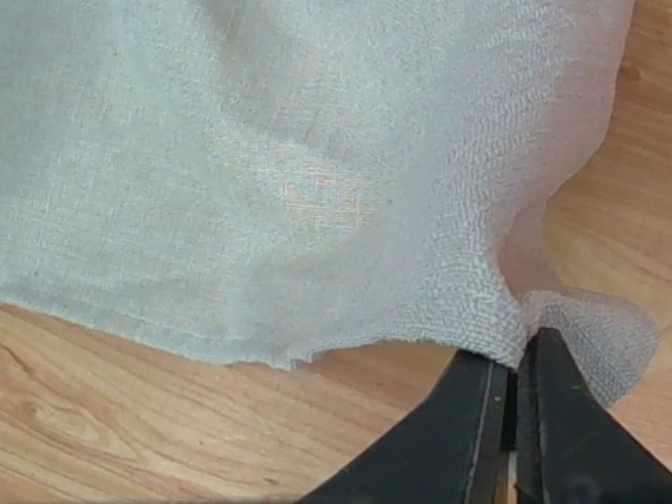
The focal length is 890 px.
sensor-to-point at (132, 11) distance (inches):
13.4
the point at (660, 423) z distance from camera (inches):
11.4
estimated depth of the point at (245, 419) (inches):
12.8
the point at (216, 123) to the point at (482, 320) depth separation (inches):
7.5
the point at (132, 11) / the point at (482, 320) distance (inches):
9.7
